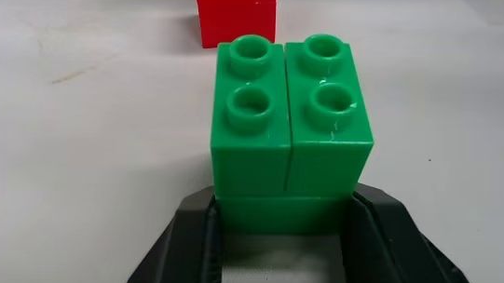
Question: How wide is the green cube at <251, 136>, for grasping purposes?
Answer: 1.6 cm

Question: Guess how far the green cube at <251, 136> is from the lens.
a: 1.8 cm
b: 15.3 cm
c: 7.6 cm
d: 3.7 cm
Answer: c

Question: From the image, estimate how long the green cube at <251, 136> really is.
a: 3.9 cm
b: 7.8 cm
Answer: a

